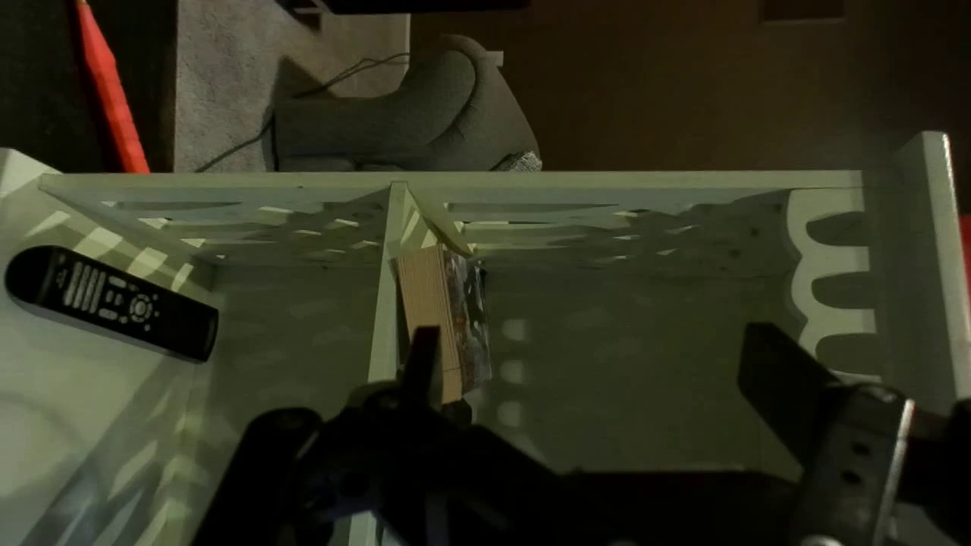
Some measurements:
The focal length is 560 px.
<question>For a 2.8 inches opening, is the remote near (113, 303) narrow enough? Answer yes or no.</question>
<answer>Yes.</answer>
<question>What's your best estimate of how long the remote near (113, 303) is? Round it. Reply in plain English.</question>
<answer>About 8 inches.</answer>
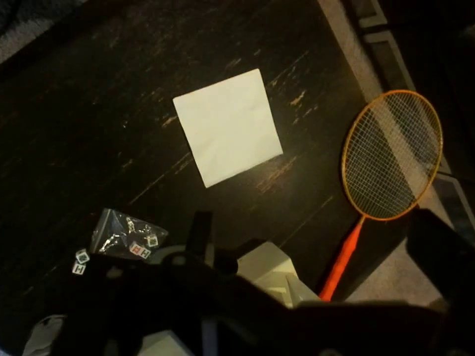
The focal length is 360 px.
<question>For a 4 inches opening, is the white sheet near (228, 127) narrow enough? Answer yes or no.</question>
<answer>No.</answer>
